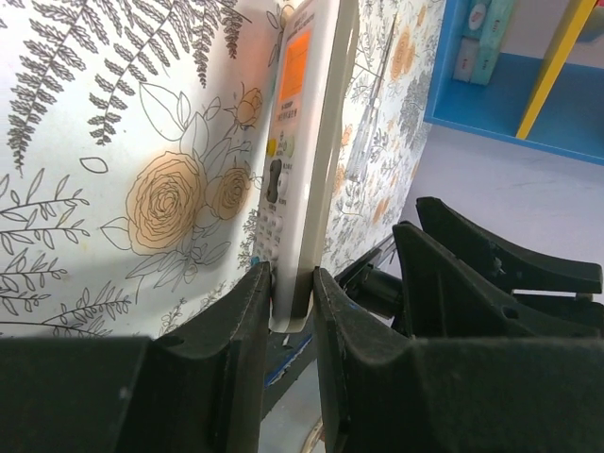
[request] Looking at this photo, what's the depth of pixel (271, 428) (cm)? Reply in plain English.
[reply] Pixel (271, 428) has a depth from the camera of 42.4 cm.
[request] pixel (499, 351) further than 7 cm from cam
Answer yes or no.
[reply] no
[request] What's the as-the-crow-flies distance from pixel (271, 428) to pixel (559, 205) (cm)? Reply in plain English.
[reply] distance from pixel (271, 428) to pixel (559, 205) is roughly 61.6 cm
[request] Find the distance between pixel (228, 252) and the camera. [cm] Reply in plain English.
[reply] The estimated depth of pixel (228, 252) from the camera is 19.2 cm.
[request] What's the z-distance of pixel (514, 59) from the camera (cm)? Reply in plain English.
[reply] The photo places pixel (514, 59) at a depth of 60.8 cm.
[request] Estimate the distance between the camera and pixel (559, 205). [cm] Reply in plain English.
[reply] The range from the camera to pixel (559, 205) is 65.6 cm.
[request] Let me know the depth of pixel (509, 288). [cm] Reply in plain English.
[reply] From the lens, pixel (509, 288) is about 25.3 cm away.
